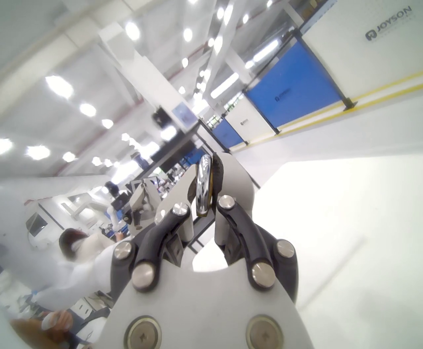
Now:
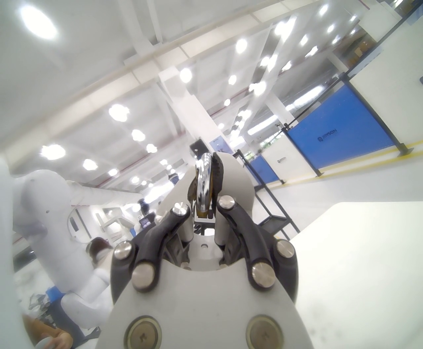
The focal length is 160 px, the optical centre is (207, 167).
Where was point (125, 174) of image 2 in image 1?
[83, 157]
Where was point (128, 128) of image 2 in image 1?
[75, 104]
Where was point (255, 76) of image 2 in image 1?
[212, 30]
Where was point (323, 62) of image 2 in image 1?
[280, 13]
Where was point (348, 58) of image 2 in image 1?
[304, 8]
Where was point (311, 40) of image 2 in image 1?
out of view
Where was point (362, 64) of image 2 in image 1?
[314, 19]
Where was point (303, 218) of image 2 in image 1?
[264, 175]
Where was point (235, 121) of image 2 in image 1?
[196, 83]
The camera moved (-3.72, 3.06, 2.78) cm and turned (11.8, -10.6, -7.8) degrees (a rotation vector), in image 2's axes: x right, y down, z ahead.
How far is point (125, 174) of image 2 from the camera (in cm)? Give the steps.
Match in image 1: (83, 157)
Lens distortion: small
Corrected for the turn = (83, 157) rotated by (-11.8, 10.6, 7.8) degrees = (125, 176)
Shift in y = 176 - 174 = 2 px, too small to triangulate
Depth by eye ≈ 610.8 cm
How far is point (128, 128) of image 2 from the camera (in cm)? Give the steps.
Match in image 1: (75, 104)
Lens distortion: too large to triangulate
Depth by eye ≈ 438.7 cm
